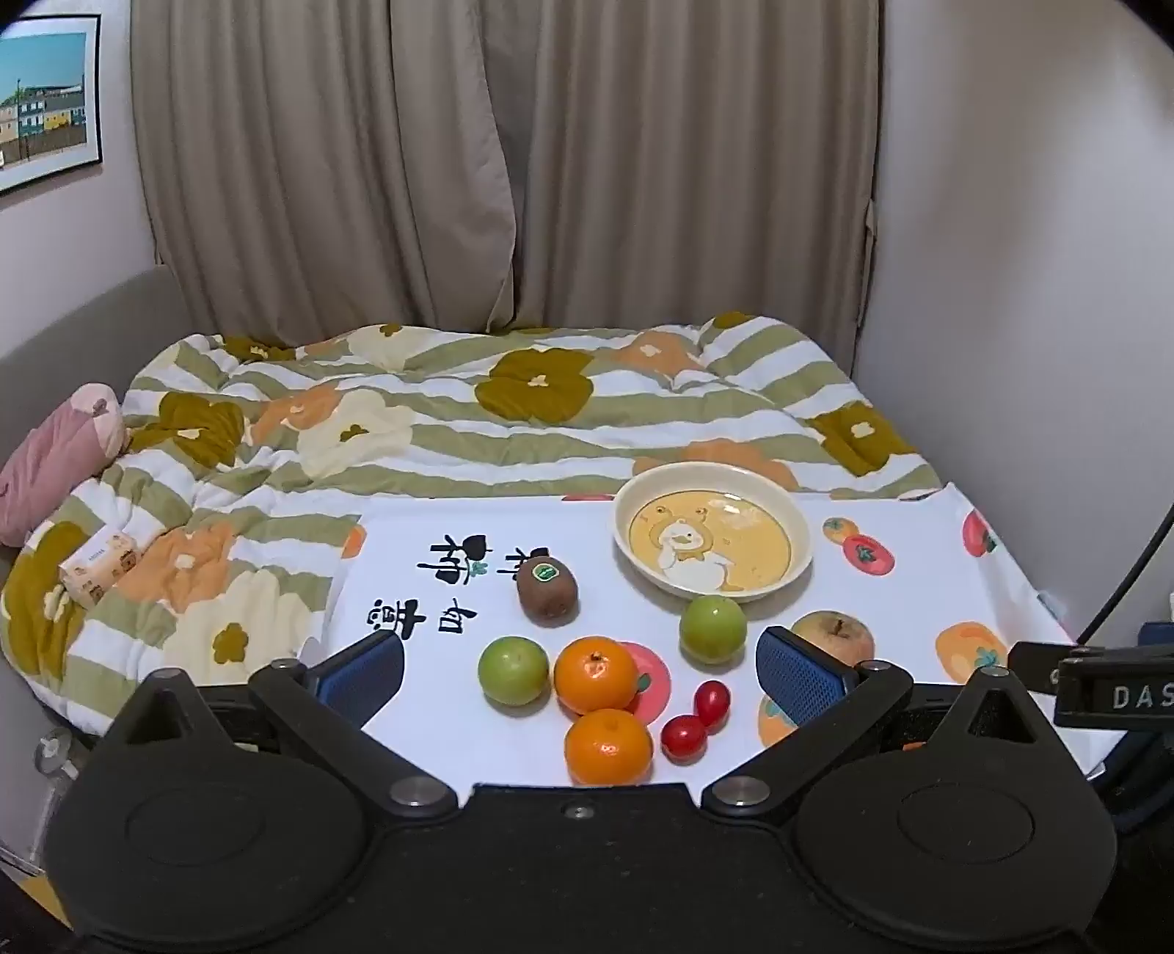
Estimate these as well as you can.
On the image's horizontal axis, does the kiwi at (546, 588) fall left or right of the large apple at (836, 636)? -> Left.
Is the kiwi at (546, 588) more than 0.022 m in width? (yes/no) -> Yes.
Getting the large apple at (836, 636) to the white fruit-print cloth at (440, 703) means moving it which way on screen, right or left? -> Left.
